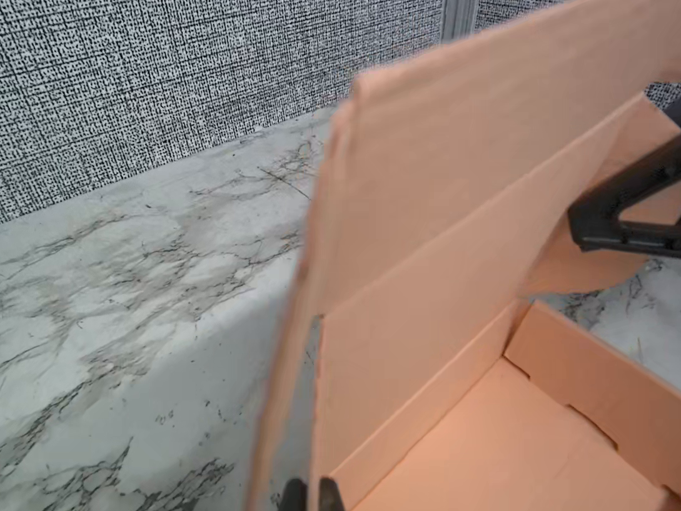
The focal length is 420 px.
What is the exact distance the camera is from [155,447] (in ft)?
0.675

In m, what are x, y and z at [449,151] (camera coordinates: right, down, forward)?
(0.017, -0.015, 0.068)

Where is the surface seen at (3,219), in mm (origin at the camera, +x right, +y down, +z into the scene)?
(-334, -33, 387)

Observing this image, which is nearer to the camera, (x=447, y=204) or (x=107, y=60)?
(x=447, y=204)

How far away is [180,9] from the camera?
1.406ft

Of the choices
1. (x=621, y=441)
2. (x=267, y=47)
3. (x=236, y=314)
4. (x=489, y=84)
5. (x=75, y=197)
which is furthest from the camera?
(x=267, y=47)

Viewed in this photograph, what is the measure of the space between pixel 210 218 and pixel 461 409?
0.247 metres

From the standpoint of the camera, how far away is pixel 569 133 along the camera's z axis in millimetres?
105

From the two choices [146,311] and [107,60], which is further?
[107,60]

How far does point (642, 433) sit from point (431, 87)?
208 millimetres

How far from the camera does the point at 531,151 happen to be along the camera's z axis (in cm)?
9.3

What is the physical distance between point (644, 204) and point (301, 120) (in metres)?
0.422

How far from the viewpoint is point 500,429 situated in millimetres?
211

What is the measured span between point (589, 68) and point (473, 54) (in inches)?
1.75

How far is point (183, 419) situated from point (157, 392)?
0.082ft

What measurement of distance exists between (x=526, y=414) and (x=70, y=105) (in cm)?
45.4

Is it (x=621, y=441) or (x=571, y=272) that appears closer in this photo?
(x=571, y=272)

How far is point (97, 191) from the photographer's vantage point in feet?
1.311

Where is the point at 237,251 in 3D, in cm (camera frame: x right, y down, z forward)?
(-8.2, -0.2, 32.5)

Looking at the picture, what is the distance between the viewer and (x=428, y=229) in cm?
7.9

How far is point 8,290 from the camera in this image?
0.291 m

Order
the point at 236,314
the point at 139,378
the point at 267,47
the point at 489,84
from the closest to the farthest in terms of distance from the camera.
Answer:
the point at 489,84, the point at 139,378, the point at 236,314, the point at 267,47

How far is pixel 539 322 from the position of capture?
21.7cm
